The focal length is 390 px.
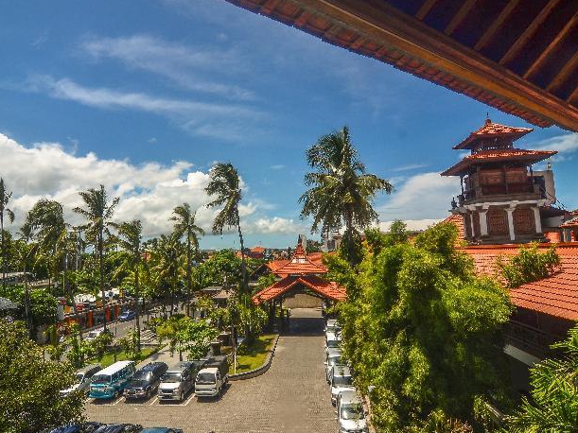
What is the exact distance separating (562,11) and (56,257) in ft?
134

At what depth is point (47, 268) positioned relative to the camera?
61.6 metres

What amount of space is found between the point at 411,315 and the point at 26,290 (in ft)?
109

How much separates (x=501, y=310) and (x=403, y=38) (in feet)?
29.9

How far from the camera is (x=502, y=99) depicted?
12.3 feet

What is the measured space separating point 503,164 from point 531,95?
29034 mm

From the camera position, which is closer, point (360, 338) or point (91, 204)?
point (360, 338)

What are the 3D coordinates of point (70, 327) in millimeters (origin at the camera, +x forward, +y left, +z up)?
(33394, 19210, -9761)

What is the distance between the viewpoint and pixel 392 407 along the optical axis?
10.5 metres

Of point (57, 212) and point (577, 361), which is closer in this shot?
point (577, 361)

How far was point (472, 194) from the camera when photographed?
97.6ft

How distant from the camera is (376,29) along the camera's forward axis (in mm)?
2499

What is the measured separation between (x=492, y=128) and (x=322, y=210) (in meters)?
14.6

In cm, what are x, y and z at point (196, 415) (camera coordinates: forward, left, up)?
(1798, 427, -907)

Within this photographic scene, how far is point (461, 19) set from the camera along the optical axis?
2.74 meters

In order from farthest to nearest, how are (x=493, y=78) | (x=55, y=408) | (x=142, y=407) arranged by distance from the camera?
1. (x=142, y=407)
2. (x=55, y=408)
3. (x=493, y=78)

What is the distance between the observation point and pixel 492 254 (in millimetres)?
17088

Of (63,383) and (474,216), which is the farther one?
(474,216)

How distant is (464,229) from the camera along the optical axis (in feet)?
103

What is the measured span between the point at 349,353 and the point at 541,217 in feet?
84.5

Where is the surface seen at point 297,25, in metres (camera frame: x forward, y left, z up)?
(2.48, -0.05, 1.22)

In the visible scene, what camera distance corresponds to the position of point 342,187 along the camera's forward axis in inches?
1008

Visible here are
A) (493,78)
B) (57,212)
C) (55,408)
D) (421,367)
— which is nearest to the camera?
(493,78)
